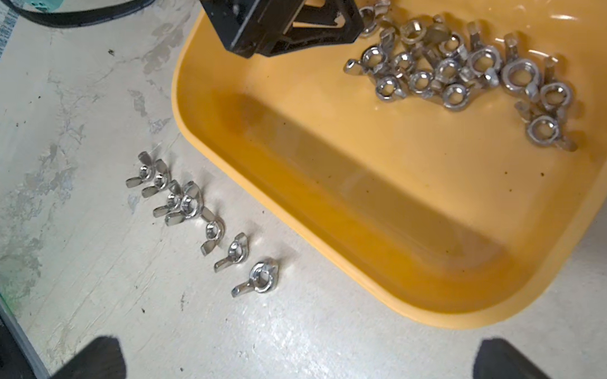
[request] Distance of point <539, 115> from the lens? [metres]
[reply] About 0.208 m from the camera.
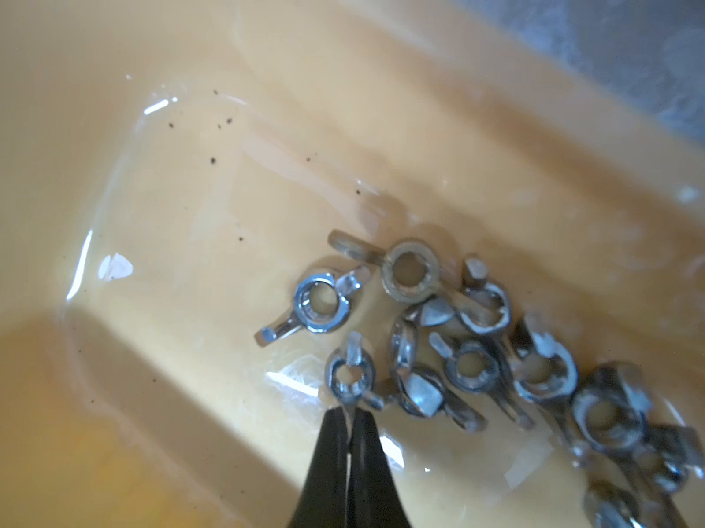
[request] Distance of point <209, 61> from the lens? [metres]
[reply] About 0.102 m from the camera.
